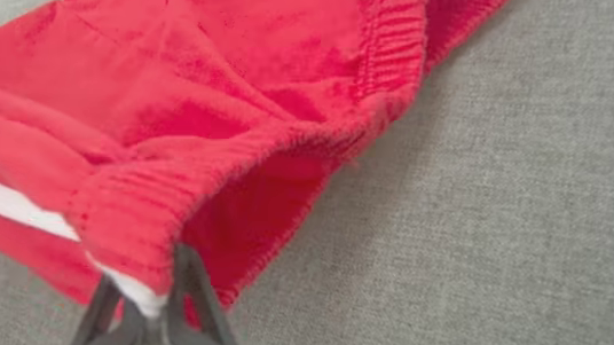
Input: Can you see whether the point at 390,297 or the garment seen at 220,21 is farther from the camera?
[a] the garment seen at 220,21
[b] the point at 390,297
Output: a
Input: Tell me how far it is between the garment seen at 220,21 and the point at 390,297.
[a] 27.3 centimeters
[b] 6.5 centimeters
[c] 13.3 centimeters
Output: c
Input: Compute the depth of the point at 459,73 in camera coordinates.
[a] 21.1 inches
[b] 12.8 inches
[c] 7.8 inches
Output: c
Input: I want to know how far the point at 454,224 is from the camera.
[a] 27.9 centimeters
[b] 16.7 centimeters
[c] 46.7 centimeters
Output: b
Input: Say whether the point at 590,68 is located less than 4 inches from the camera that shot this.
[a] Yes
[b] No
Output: b
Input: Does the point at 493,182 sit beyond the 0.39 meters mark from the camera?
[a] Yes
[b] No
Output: b
